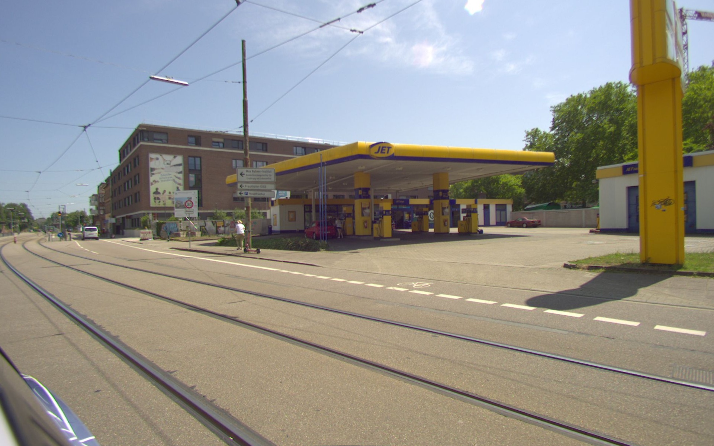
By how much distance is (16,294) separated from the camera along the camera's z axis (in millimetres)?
8520

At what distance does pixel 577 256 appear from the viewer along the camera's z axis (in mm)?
12572

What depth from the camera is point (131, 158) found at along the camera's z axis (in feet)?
214

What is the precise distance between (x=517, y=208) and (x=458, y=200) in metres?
10.9

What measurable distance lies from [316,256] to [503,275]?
8.72m

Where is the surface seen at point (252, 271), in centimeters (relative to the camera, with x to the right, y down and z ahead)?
(-311, 152, 1167)

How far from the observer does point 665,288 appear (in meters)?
7.28

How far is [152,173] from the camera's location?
195 feet

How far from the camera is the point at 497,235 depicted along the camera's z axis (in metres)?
23.8

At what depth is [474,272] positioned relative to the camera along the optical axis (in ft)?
33.0

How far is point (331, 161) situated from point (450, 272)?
41.7 feet

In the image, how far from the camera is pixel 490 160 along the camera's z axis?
2321cm

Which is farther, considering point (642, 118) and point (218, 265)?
point (218, 265)

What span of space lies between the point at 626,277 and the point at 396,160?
1466 centimetres

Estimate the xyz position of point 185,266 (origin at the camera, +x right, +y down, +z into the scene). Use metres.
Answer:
(-6.16, 1.61, 13.76)

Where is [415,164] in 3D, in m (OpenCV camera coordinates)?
(4.20, -3.64, 24.35)

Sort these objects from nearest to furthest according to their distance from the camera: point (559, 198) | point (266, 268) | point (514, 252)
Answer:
point (266, 268) → point (514, 252) → point (559, 198)

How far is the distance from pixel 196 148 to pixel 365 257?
56.7 metres

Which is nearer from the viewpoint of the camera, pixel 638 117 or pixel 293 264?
pixel 638 117

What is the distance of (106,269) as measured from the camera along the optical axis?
13.3 metres

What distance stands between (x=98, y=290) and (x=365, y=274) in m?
6.68

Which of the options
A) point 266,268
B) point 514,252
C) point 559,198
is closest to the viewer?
point 266,268
